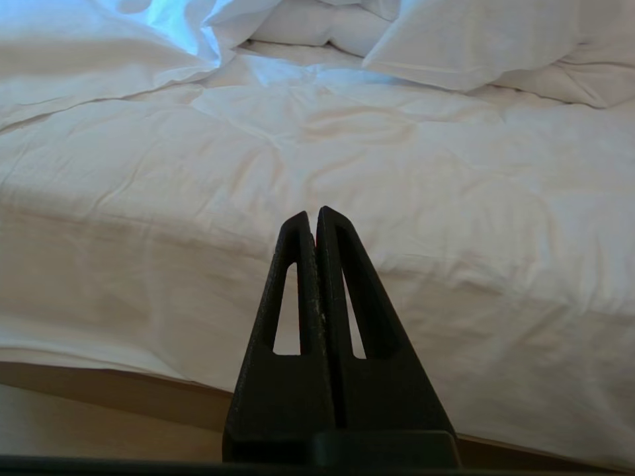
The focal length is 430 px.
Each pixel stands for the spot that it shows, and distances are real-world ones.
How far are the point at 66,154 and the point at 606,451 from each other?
2.260 ft

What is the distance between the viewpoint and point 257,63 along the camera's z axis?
697mm

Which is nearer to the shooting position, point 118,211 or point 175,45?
point 118,211

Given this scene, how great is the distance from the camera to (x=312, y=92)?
2.060 feet

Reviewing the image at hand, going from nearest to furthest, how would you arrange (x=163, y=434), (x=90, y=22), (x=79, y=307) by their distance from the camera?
(x=79, y=307) < (x=90, y=22) < (x=163, y=434)

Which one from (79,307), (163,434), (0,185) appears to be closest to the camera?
(0,185)

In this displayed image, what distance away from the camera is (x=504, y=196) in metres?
0.488

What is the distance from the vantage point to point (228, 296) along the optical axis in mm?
455

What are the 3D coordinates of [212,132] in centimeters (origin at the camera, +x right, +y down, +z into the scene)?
(-12.4, -12.4, 49.6)

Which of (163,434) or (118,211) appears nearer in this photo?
(118,211)

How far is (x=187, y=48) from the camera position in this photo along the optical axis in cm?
65.6

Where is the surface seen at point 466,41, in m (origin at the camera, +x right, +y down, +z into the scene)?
(0.216, -0.287, 0.655)

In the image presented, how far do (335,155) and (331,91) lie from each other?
20.3 centimetres

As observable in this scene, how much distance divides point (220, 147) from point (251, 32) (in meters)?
0.339

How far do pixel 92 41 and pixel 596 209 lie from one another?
65.6 centimetres

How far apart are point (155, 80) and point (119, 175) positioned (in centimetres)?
20.5

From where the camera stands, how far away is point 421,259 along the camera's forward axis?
0.430 meters

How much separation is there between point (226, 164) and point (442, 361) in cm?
31.4

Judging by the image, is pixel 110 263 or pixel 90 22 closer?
pixel 110 263

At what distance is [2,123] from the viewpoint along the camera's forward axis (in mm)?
448

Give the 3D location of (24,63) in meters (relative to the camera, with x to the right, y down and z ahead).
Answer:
(-0.370, -0.220, 0.507)

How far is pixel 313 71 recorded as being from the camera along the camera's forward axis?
711 millimetres

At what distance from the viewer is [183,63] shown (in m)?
0.619
